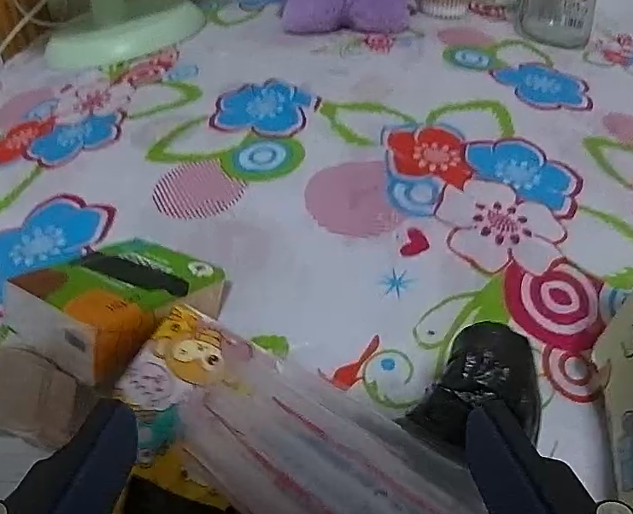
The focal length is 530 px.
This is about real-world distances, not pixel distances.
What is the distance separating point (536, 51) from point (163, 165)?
35.2 centimetres

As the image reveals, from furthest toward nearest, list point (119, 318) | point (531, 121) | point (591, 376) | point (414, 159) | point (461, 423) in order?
1. point (531, 121)
2. point (414, 159)
3. point (591, 376)
4. point (119, 318)
5. point (461, 423)

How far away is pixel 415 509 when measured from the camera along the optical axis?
0.11m

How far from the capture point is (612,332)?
16.6 centimetres

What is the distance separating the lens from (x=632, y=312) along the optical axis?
153mm

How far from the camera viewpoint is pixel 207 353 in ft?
0.51

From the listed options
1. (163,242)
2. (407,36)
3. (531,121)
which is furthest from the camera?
(407,36)

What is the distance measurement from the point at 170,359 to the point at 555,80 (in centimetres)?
37.9

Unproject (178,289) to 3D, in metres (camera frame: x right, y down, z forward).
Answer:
(-0.050, 0.012, 0.188)

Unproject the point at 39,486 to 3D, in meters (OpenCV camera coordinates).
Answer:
(-0.047, 0.039, 0.075)

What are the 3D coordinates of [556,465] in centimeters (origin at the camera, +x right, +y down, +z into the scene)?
(4.4, 3.8, 8.4)

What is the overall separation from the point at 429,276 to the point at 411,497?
13.5 cm

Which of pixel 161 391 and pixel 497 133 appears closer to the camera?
pixel 161 391

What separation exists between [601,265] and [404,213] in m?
0.10

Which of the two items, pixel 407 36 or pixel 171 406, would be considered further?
pixel 407 36

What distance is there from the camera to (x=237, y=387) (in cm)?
14.5

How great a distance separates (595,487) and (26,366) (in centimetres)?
20.0

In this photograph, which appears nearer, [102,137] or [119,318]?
[119,318]

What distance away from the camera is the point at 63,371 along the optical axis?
0.530 feet

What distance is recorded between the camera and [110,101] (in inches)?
15.01

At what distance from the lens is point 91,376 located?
0.16 m

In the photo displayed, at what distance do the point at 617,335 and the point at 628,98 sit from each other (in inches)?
11.90

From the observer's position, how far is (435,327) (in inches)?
8.30
